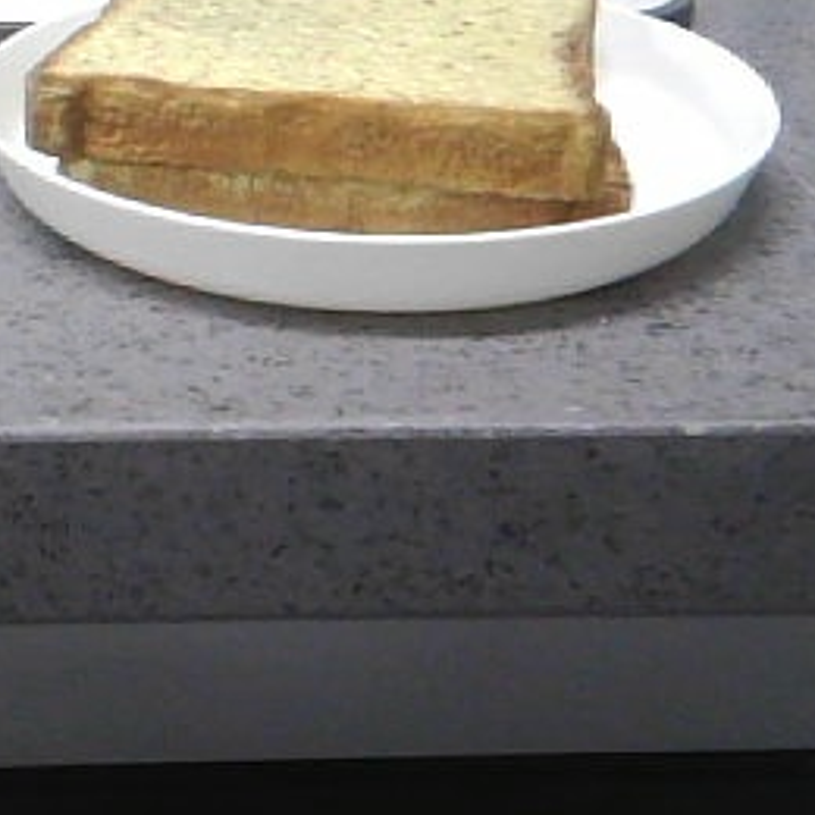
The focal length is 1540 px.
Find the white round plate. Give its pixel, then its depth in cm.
(694, 123), 37.4 cm
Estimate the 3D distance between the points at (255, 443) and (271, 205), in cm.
6.6
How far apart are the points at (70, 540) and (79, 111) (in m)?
0.089
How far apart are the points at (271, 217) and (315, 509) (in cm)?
7.0
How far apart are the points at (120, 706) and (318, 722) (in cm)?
4.0
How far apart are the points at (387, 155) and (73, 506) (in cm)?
9.1
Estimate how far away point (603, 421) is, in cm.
26.4
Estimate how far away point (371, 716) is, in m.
0.310
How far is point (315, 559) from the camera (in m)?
0.271
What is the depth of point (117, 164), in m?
0.314
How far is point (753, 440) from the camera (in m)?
0.266
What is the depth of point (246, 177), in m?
0.312
